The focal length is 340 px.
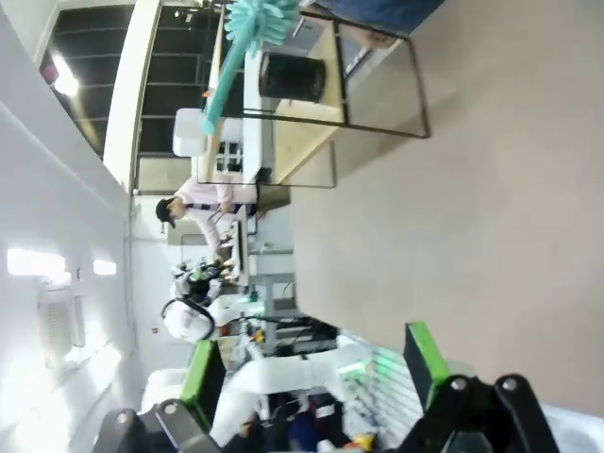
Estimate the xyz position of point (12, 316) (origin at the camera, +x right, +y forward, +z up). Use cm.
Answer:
(-198.7, 167.5, -57.7)

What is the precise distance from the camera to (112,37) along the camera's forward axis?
507.9cm

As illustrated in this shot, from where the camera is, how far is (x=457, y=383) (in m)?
0.094

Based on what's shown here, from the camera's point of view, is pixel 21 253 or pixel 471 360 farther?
pixel 21 253

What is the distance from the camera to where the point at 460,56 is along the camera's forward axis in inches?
17.01

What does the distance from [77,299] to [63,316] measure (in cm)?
45.6

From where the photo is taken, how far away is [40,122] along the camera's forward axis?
2.066 m

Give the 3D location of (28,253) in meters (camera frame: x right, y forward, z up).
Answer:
(-2.084, 1.998, -0.158)

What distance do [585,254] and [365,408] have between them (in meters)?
0.929

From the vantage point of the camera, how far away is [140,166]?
18.906 ft

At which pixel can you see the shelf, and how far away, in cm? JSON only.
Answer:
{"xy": [312, 142], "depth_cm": 59.9}

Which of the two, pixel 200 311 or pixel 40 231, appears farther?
pixel 40 231

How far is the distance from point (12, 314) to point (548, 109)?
9.008 feet

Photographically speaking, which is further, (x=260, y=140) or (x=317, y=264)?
(x=260, y=140)

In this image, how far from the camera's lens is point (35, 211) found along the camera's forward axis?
2.130 m

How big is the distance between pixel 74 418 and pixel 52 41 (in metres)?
6.475

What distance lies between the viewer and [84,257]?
10.884 feet

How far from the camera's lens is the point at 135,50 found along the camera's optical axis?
5.206m
